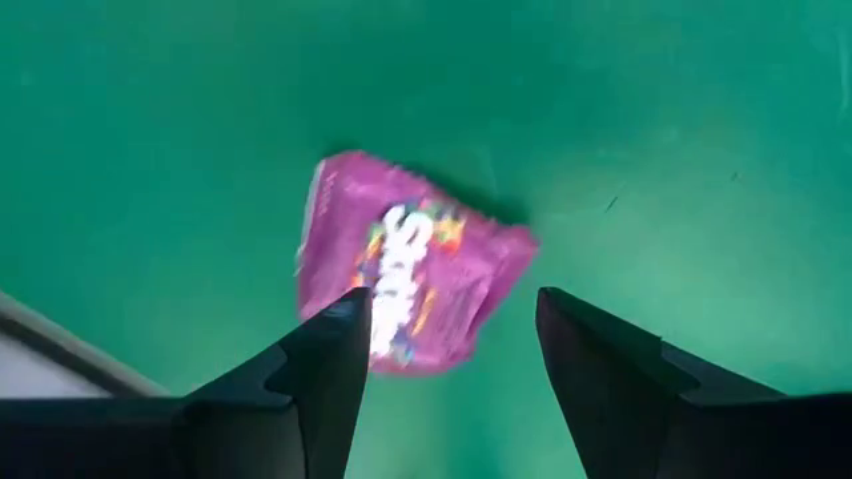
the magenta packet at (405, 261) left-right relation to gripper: left
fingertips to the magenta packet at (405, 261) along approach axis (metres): 0.026
